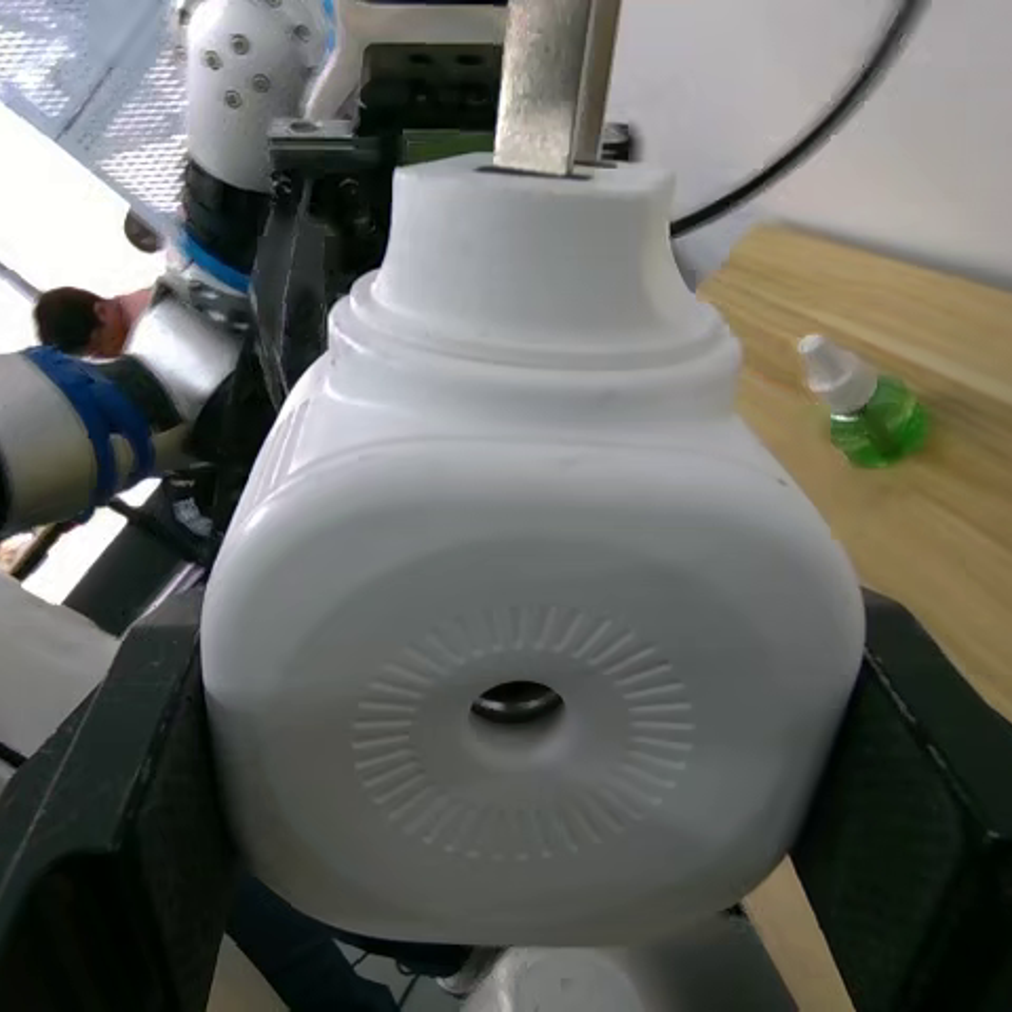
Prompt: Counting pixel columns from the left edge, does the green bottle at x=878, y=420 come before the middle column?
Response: no

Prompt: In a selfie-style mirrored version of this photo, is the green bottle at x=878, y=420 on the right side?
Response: no

